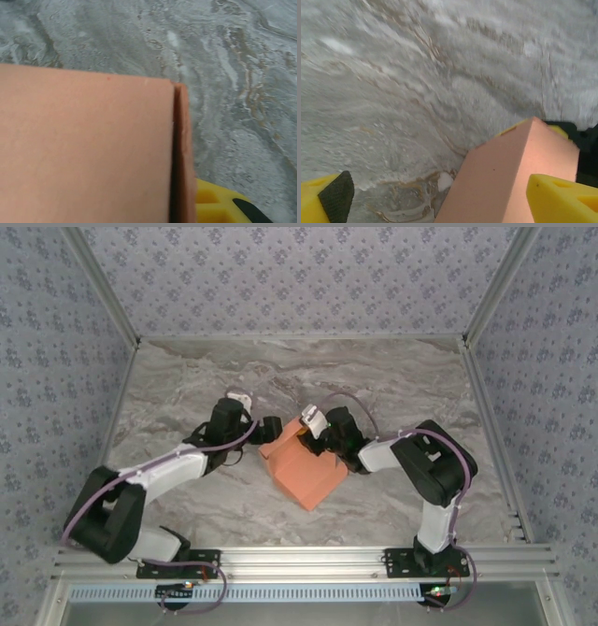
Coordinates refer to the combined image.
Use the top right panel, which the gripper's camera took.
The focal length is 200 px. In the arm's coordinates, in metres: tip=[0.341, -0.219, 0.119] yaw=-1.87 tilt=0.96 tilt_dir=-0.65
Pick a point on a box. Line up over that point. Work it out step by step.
Box: pixel (510, 186)
Spot straight below the gripper: (386, 193)
Error right in the image ≈ 0.050 m
Error up in the image ≈ 0.002 m
Image right, in the arm's axes = (cos(yaw), sin(yaw)) = (cos(-1.87), sin(-1.87)) = (-0.295, -0.956)
Image up, in the arm's axes = (-sin(yaw), cos(yaw)) = (0.956, -0.295)
Move = error right · image right + error up · image up = 0.050 · (-0.295, -0.956) + 0.002 · (0.956, -0.295) = (-0.013, -0.048) m
New position = tip + move = (0.341, -0.219) + (-0.013, -0.048) = (0.328, -0.267) m
Length of the move = √((-0.013)² + (-0.048)²) = 0.050 m
Lined up already (within 0.02 m)? 0.050 ≥ 0.02, so no
